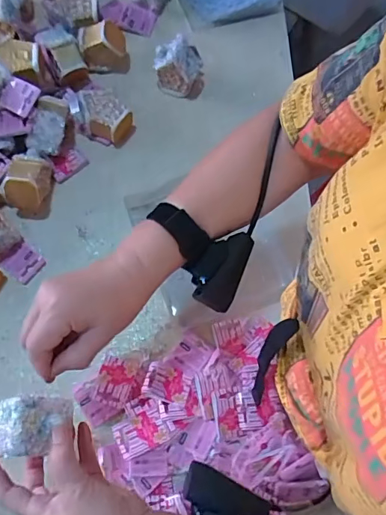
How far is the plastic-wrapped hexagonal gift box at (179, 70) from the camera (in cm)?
73.1
